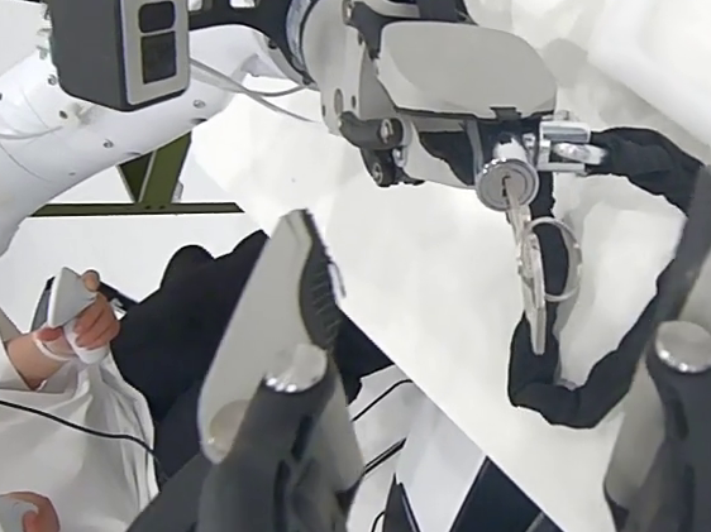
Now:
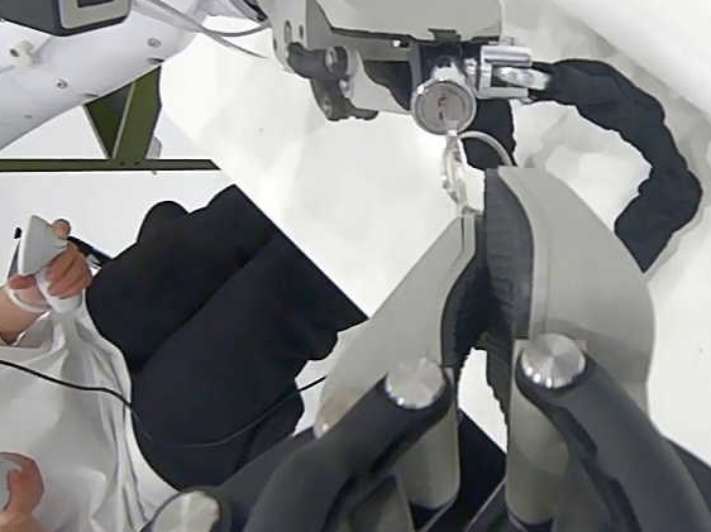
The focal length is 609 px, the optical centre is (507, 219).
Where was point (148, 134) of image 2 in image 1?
[174, 179]
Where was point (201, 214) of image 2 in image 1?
[227, 259]
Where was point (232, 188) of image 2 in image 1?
[258, 234]
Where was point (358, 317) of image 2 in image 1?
[383, 363]
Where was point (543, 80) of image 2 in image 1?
[599, 154]
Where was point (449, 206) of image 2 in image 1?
[485, 260]
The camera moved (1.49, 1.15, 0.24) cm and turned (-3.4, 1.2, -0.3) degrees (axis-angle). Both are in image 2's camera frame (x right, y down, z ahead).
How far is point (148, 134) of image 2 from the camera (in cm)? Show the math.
Match in image 1: (174, 179)
Lens distortion: small
Corrected for the turn = (174, 179) rotated by (3.4, -1.2, 0.3) degrees = (156, 140)
Parallax in x = 156 - 148 = 8 px, too small to triangulate
Depth ≈ 106.4 cm
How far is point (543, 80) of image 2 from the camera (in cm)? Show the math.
Match in image 1: (599, 154)
Lens distortion: small
Corrected for the turn = (599, 154) rotated by (3.4, -1.2, 0.3) degrees = (587, 118)
Parallax in x = 587 - 543 = 44 px
Pixels from centre = 587 - 507 = 80 px
Depth = (focal length · move right - pixels from centre · move ahead) / parallax = (609 · 1.49 - 80 · 0.24) / 44 = (907.41 - 19.2) / 44 = 888.21 / 44 = 20.2 cm
